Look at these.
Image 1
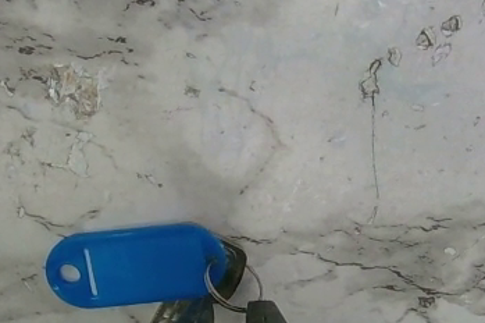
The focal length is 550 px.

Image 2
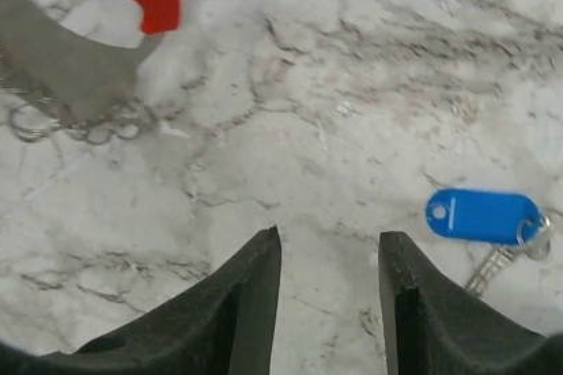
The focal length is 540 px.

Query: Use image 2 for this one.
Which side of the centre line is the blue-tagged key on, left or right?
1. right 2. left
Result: 1.
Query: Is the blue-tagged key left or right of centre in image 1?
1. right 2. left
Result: 2.
